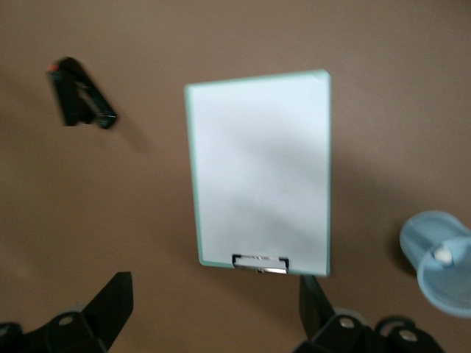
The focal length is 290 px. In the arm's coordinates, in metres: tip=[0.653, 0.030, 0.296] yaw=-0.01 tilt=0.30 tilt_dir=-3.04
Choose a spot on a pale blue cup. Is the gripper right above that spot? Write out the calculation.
Pale blue cup: pixel (436, 240)
Spot straight below the gripper: (284, 188)
Error right in the picture ≈ 0.181 m
Error up in the picture ≈ -0.036 m
Picture right, in the arm's axes = (cos(yaw), sin(yaw)) = (cos(-0.01), sin(-0.01)) = (1.000, -0.010)
Picture up, in the arm's axes = (-sin(yaw), cos(yaw)) = (0.010, 1.000)
Move = error right × picture right + error up × picture up = 0.181 × (1.000, -0.010) + (-0.036) × (0.010, 1.000) = (0.181, -0.038) m
New position = tip + move = (0.653, 0.030) + (0.181, -0.038) = (0.834, -0.008) m
Length of the move = √(0.181² + (-0.038)²) = 0.185 m
Lined up (within 0.02 m)? 0.185 ≥ 0.02, so no
